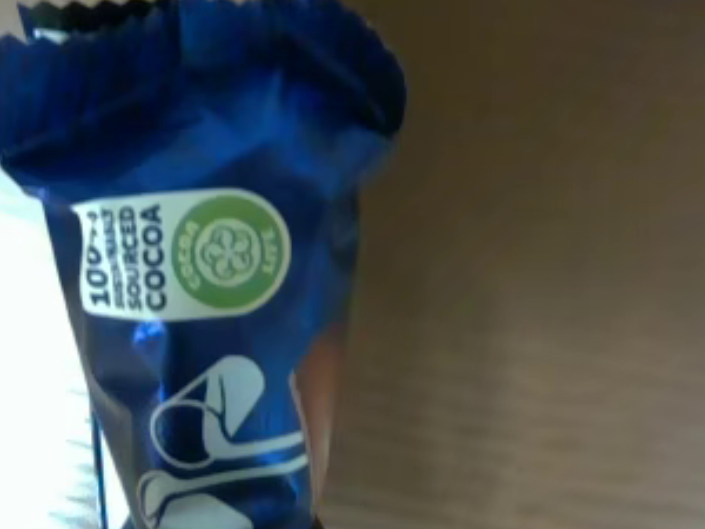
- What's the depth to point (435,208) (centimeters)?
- 13.8 cm
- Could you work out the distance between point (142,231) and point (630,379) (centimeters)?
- 11.5 cm
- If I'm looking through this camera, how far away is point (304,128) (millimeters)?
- 63 mm
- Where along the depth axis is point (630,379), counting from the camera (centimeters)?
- 15.1 cm
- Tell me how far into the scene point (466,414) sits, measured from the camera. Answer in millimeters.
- 152 mm
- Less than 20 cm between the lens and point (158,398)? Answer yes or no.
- Yes
